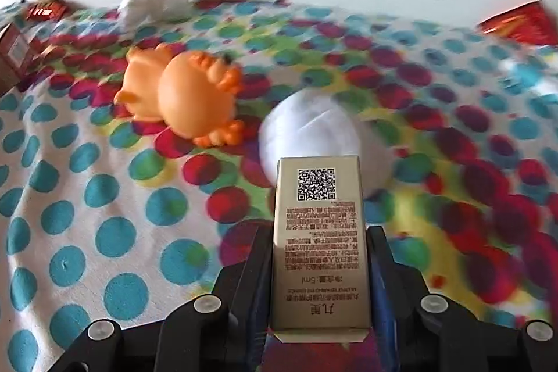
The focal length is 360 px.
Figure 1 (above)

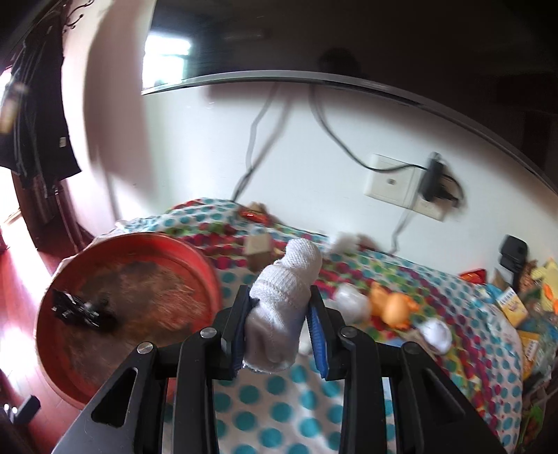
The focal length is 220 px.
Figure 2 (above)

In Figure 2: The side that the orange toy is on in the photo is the right.
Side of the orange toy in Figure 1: left.
